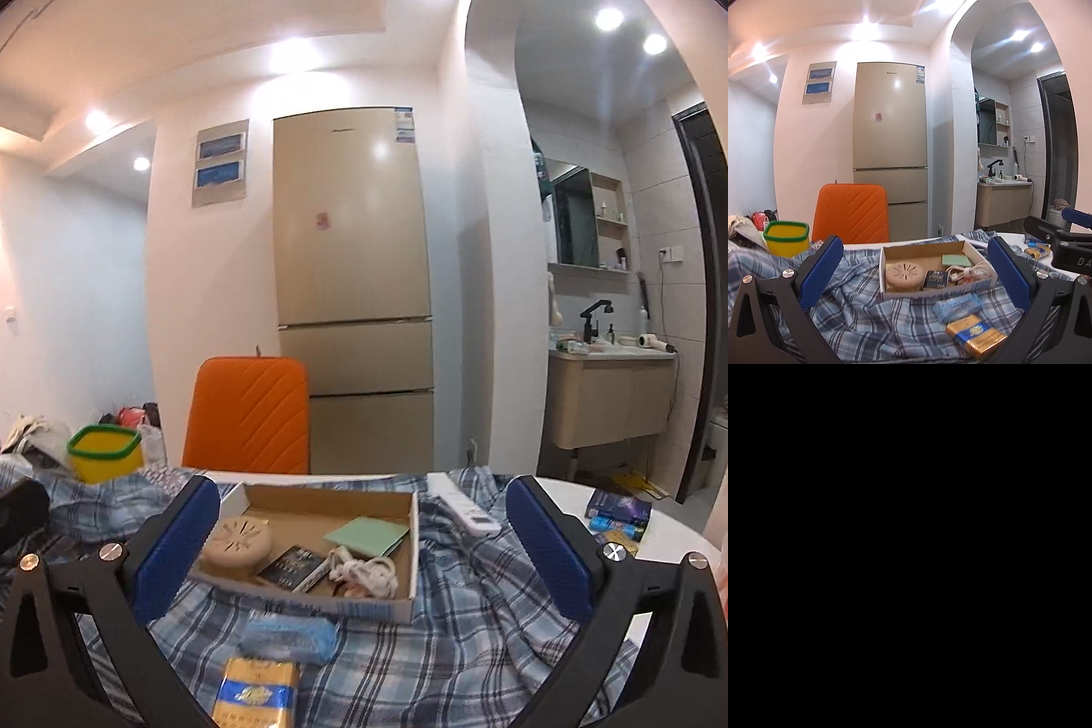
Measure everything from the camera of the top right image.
Prompt: Which one's nearer, the flat cardboard box at 967,247 or the small dark pack at 936,279?
a) the small dark pack
b) the flat cardboard box
Response: a

Prompt: Distance from camera: which is greater, the tall tan fridge at 891,126 or the orange chair at 851,212?
a) the orange chair
b) the tall tan fridge
Response: b

Prompt: The light blue soft pack at 957,305 is how far from the small dark pack at 936,279?
a) 4.6 centimetres
b) 9.2 centimetres
Response: b

Prompt: Using depth, how far is the tall tan fridge at 891,126 from the orange chair at 851,212?
a) 67.6 centimetres
b) 41.5 centimetres
Response: a

Prompt: From the camera, how far is the spot at 828,152?
a) 243.7 centimetres
b) 151.1 centimetres
Response: b

Prompt: Depth to the blue checked cloth at 864,316, please.
a) 21.9 centimetres
b) 10.4 centimetres
Response: a

